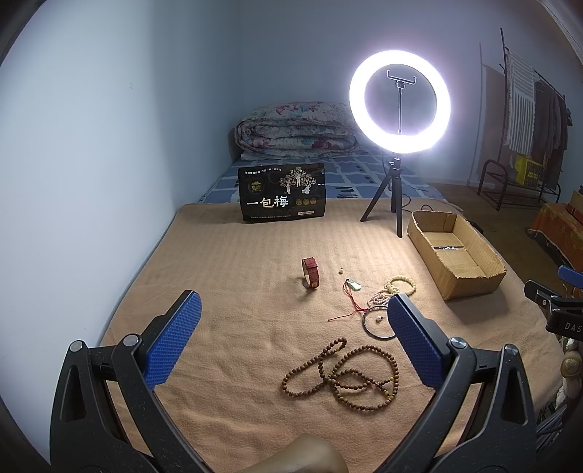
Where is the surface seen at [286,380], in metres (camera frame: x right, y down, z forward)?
(-0.008, 0.207, 0.257)

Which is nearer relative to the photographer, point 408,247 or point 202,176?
point 408,247

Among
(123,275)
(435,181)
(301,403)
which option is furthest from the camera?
(435,181)

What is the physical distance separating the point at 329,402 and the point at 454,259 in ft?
1.42

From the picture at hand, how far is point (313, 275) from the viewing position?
15.26 inches

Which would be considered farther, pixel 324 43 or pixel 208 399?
pixel 324 43

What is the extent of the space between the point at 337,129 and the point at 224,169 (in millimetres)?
662

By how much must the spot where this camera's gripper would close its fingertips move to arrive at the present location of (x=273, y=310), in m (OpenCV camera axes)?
(-0.033, 0.106, 0.242)

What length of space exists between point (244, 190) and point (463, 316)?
0.59 meters

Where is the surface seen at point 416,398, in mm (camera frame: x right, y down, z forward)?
(173, 236, 210)

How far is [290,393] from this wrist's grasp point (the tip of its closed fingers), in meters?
0.21

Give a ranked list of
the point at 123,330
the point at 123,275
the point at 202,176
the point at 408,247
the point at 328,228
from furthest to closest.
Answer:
1. the point at 202,176
2. the point at 328,228
3. the point at 408,247
4. the point at 123,275
5. the point at 123,330

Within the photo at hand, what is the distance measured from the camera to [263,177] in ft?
1.92

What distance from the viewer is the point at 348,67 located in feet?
4.17

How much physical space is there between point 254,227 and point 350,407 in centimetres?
48.8

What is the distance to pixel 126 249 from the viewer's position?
0.42 meters

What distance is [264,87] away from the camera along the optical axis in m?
1.37

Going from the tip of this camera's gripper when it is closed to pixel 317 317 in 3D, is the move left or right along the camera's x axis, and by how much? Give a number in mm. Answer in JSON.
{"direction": "right", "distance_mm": 43}

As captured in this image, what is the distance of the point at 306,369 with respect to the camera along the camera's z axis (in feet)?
0.91

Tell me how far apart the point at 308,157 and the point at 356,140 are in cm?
30.4

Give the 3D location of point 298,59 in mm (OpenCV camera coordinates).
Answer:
(43, -1206, 1255)

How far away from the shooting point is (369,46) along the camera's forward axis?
117.7 centimetres

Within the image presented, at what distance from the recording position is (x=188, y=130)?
2.315ft

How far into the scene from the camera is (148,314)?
1.133 feet

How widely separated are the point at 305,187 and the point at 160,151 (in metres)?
0.44

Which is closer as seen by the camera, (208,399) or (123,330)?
(208,399)

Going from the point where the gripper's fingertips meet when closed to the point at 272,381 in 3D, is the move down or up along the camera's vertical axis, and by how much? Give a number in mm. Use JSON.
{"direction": "down", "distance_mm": 177}
